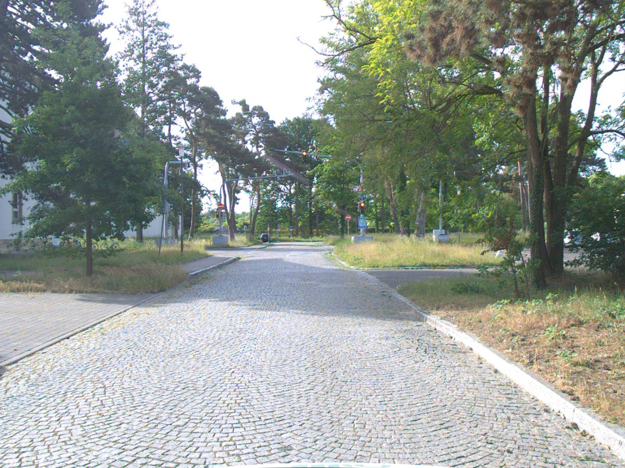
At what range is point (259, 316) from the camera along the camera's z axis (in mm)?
11354

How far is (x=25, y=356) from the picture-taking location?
866 centimetres

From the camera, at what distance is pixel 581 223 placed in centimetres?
1318

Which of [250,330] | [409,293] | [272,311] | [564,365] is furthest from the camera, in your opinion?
[409,293]

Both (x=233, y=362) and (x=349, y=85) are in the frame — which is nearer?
(x=233, y=362)

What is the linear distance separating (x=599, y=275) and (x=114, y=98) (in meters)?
14.3

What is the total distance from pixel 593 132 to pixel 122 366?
1263 centimetres

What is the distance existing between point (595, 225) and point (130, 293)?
11635 millimetres

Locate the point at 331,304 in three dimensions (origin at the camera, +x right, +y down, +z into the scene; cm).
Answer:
(41, 143, 1354)

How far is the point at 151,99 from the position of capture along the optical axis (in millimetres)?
59625

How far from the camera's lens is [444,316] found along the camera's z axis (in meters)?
10.9

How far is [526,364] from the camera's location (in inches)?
269

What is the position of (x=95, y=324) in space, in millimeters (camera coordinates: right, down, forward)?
(-3971, 1583, 11543)

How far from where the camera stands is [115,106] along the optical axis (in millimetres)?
18458

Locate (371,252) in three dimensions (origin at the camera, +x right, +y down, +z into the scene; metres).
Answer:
(2.85, 0.83, 30.28)

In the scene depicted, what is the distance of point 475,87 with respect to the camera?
15.5 meters

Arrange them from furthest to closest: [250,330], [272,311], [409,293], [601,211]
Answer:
[409,293], [601,211], [272,311], [250,330]

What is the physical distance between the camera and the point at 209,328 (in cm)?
1006

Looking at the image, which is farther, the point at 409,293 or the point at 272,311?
the point at 409,293

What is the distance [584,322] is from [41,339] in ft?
26.4

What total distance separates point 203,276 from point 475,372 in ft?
56.9

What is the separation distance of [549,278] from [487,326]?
6.29 meters

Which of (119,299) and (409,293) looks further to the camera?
(119,299)
